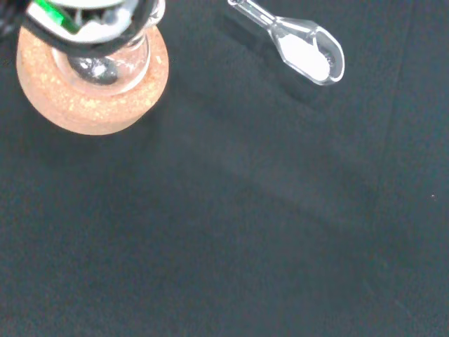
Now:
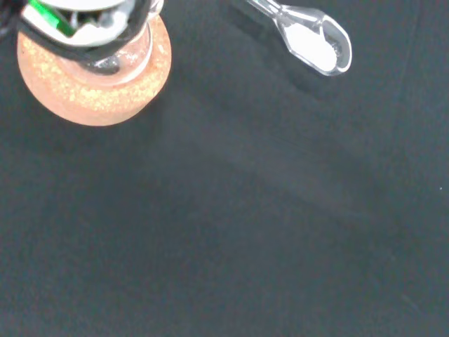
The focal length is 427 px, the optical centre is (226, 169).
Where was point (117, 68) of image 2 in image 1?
[115, 78]
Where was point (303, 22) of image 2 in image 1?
[297, 33]
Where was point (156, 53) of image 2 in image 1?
[153, 64]
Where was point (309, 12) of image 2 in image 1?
[302, 24]
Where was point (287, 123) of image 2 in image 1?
[282, 131]
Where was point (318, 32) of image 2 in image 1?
[311, 43]
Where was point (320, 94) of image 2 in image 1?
[314, 103]
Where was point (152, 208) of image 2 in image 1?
[150, 217]
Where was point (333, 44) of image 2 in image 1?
[326, 54]
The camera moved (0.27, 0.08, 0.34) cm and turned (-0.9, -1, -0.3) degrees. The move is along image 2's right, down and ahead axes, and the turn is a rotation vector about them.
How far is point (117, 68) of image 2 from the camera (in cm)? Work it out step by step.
Same point in image 1: (115, 78)
Lens distortion: small
Without the rotation = (115, 78) rotated by (0.9, 1, 0.3) degrees = (123, 71)
Shift in x = 123 - 117 = 6 px, too small to triangulate
Depth: about 22.7 cm
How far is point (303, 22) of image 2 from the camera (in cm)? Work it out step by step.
Same point in image 1: (297, 33)
Lens distortion: small
Without the rotation = (297, 33) rotated by (0.9, 1, 0.3) degrees = (306, 26)
Shift in y = 26 - 22 = 4 px, too small to triangulate
Depth: about 31.5 cm
